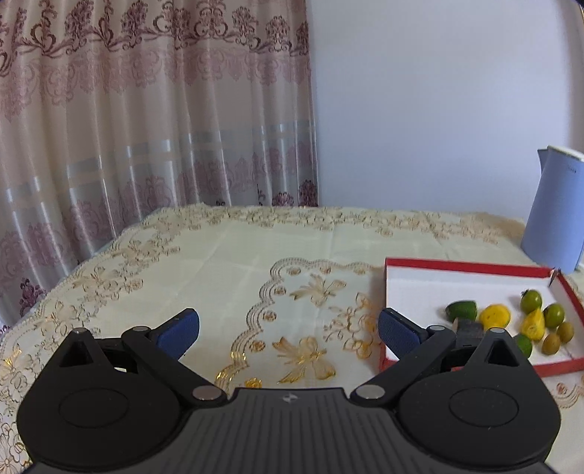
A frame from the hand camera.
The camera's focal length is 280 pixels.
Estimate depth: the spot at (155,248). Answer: about 0.516 m
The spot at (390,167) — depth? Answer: about 1.156 m
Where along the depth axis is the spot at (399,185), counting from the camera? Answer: about 1.162 m
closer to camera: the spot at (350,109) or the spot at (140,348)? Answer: the spot at (140,348)
